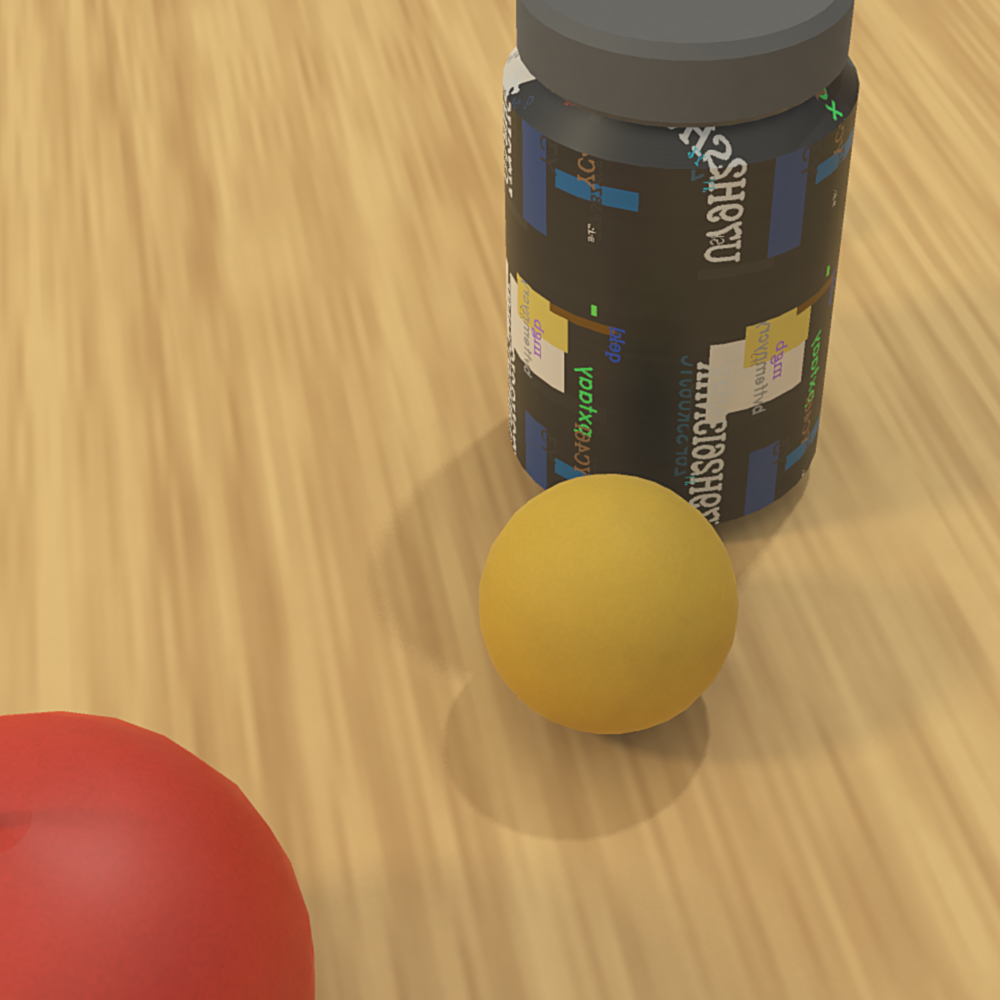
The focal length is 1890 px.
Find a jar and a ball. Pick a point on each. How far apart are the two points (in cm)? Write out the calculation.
Jar: at (675, 239), depth ≈ 31.4 cm
Ball: at (608, 604), depth ≈ 29.7 cm
Gap across the image ≈ 6.1 cm
Depth gap = 31.4 - 29.7 = 1.7 cm
Total distance = √(gap across the image² + depth gap²) = √(6.1² + 1.7²) = 6.3 cm
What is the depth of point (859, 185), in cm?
45.7
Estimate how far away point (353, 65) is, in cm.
50.7
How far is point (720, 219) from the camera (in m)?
0.312
